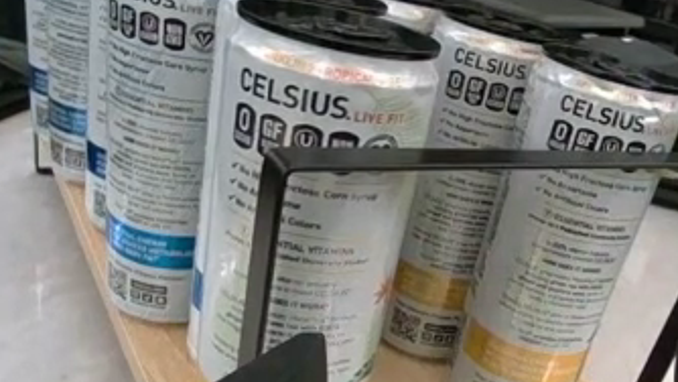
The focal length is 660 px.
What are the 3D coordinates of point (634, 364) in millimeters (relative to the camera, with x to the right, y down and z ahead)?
(200, 117, 415)

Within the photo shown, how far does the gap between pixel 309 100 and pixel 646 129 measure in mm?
117

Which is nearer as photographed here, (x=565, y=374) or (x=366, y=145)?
(x=366, y=145)

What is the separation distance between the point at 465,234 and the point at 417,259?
27 mm

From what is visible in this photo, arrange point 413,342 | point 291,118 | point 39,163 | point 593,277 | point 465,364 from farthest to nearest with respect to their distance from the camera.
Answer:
point 39,163
point 413,342
point 465,364
point 593,277
point 291,118

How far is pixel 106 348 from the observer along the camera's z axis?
359 mm

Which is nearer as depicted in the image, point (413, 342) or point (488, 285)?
point (488, 285)

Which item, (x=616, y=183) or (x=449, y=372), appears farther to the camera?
(x=449, y=372)

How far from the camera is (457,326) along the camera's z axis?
0.963ft

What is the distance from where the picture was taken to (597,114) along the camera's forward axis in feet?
0.683

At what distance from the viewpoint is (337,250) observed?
0.176 m

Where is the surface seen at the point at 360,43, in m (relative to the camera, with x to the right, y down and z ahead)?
(0.006, -0.035, 0.164)

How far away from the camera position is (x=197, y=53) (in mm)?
256

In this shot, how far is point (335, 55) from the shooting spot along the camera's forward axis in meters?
0.160

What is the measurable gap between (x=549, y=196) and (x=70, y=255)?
0.325 m

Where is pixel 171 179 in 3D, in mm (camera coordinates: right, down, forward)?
(-67, -4, 281)

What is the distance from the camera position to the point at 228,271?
0.204m

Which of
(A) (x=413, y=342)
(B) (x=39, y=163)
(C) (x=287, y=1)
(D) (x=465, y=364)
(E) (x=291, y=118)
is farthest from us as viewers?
(B) (x=39, y=163)

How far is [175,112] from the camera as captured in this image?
26.7 cm

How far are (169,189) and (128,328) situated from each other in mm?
68

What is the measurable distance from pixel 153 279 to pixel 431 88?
0.178 metres

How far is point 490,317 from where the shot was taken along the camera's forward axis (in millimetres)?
252

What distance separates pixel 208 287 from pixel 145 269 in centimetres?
9.1
